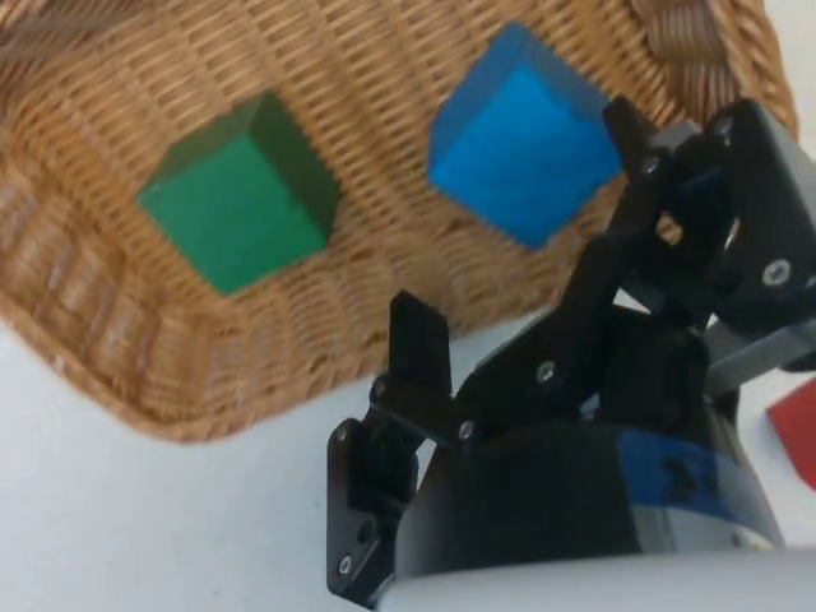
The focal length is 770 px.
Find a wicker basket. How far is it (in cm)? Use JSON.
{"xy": [191, 364], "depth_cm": 36.0}
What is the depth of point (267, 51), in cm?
29.5
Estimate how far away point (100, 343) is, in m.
0.334
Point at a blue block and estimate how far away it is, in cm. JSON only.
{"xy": [523, 149], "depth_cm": 26.1}
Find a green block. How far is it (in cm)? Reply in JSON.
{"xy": [242, 194], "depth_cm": 27.0}
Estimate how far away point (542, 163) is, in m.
0.263
